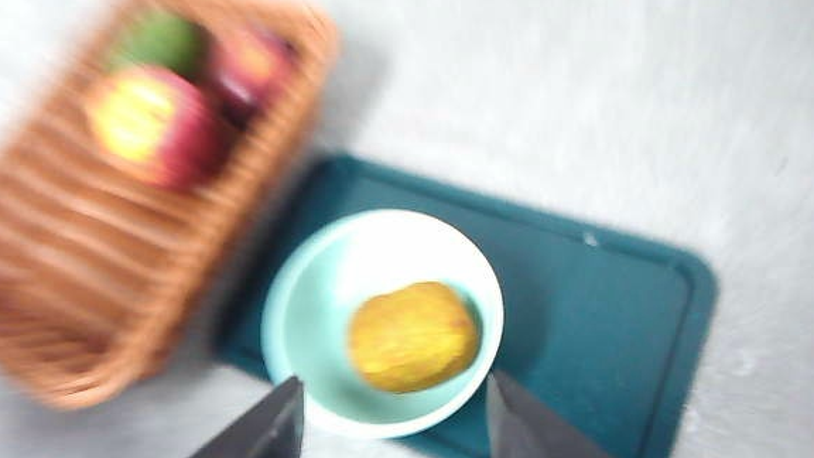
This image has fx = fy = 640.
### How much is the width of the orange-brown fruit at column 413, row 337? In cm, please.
~7.0 cm.

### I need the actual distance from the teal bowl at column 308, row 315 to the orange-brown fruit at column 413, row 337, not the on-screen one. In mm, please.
~65 mm.

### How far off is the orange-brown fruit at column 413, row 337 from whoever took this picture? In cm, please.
~32.9 cm.

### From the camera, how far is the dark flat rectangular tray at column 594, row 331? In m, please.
~0.358 m.

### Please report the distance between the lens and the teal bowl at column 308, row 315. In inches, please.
~14.1 in.

